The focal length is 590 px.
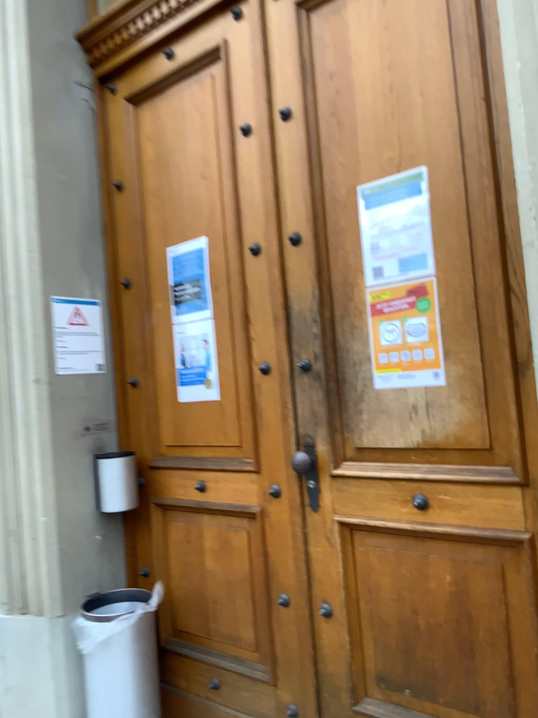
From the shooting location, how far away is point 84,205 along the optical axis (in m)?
2.41

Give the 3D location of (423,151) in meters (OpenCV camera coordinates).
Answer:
(0.43, -0.55, 1.64)

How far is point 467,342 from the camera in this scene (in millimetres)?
1575

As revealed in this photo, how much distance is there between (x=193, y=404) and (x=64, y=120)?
4.08 ft

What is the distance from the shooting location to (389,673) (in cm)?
172

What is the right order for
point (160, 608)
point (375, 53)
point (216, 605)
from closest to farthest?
point (375, 53)
point (216, 605)
point (160, 608)

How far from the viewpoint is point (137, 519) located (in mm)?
2418

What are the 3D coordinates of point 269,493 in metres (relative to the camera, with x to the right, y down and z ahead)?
(0.00, 0.48, 1.99)

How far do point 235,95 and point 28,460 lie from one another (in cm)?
152

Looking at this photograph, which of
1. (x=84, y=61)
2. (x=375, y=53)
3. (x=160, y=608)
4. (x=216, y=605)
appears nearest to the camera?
(x=375, y=53)

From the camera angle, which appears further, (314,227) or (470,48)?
(314,227)

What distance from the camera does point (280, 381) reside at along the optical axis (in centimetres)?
194

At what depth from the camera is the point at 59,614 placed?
7.17 ft

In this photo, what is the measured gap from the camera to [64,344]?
7.45ft

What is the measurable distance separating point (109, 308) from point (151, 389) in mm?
398

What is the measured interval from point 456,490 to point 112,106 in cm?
203

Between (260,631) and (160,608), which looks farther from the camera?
(160,608)

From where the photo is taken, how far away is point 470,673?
1566mm

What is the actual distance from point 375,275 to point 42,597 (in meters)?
1.68

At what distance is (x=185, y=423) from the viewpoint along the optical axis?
2.25 meters

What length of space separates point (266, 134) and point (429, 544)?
1378mm

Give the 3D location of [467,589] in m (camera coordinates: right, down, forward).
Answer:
(0.53, 0.63, 1.57)
